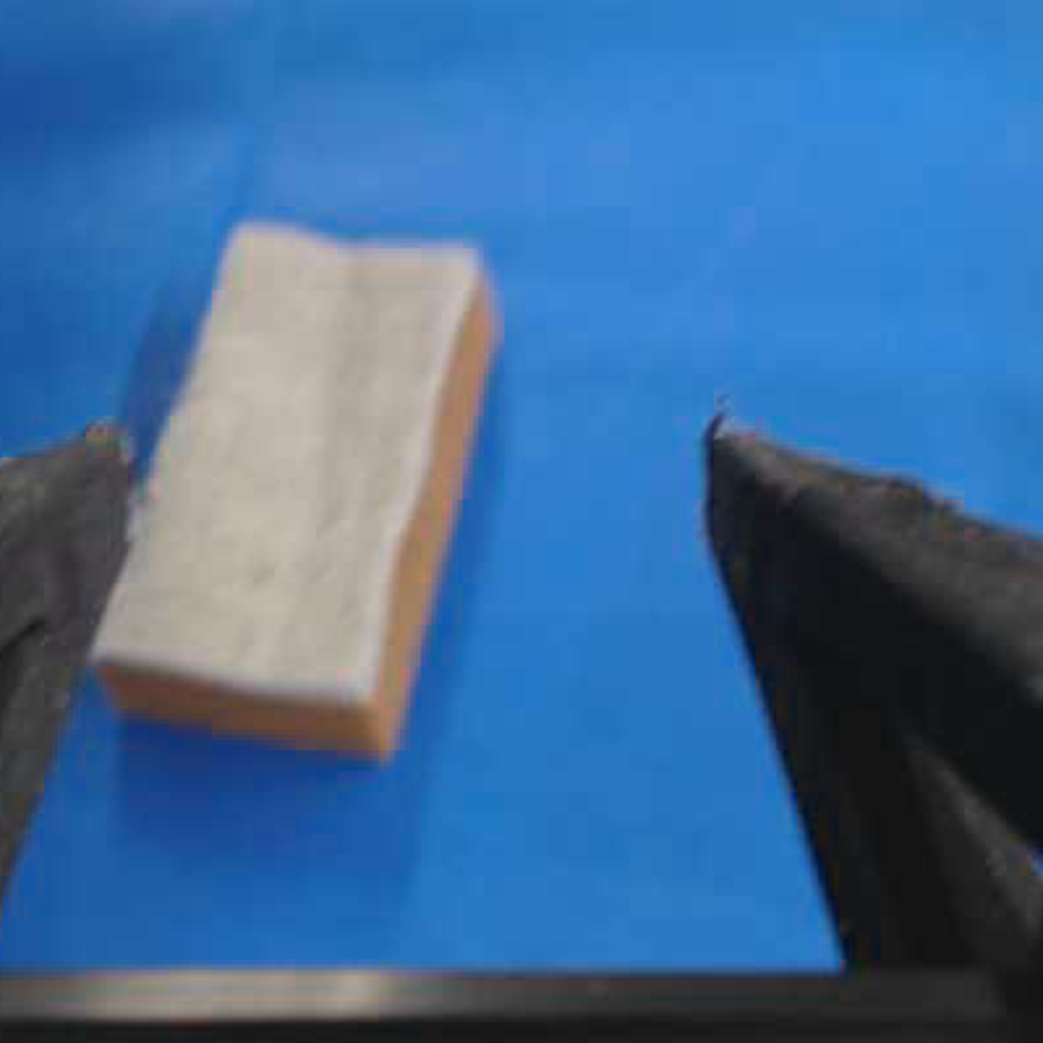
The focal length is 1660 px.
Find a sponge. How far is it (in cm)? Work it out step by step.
Position in the image: (296, 508)
Opposite edges: (237, 735), (360, 243)
Span in the image = √((360 − 237)² + (735 − 243)²) = 507 px
Physical span ≈ 10.2 cm
Depth = focal length × physical span / span in the image = 1660 × 10.2 / 507 = 33.4 cm
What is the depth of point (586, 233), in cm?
38.0
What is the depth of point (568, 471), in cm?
34.6
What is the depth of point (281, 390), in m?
0.323
